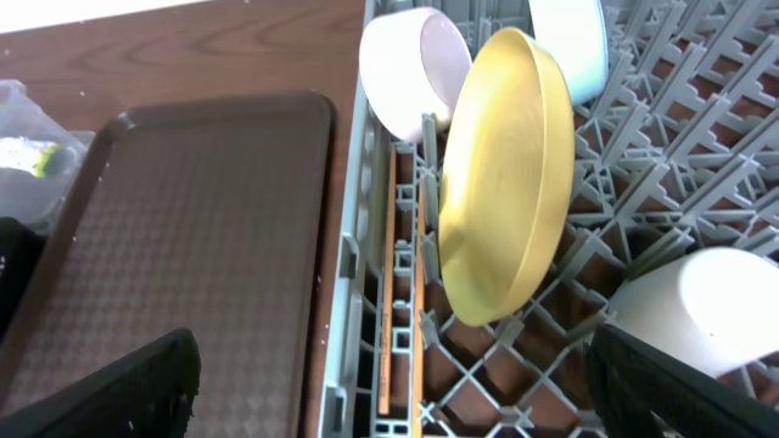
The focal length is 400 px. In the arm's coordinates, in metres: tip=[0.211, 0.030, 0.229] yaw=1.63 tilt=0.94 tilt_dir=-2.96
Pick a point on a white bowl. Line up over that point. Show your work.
White bowl: pixel (415, 55)
Spot straight below the gripper: (437, 408)
Offset right in the picture ≈ 0.004 m
Offset up in the picture ≈ 0.244 m
Picture right, in the arm's axes = (cos(yaw), sin(yaw)) = (cos(1.63), sin(1.63)) = (-0.059, 0.998)
Picture up, in the arm's axes = (-sin(yaw), cos(yaw)) = (-0.998, -0.059)
Move = offset right * picture right + offset up * picture up = 0.004 * (-0.059, 0.998) + 0.244 * (-0.998, -0.059) = (-0.244, -0.010) m
Target = tip + move = (0.211, 0.030) + (-0.244, -0.010) = (-0.033, 0.020) m
Length of the move = sqrt((-0.244)^2 + (-0.010)^2) = 0.244 m
Lined up already (within 0.02 m)? 0.244 >= 0.02, so no
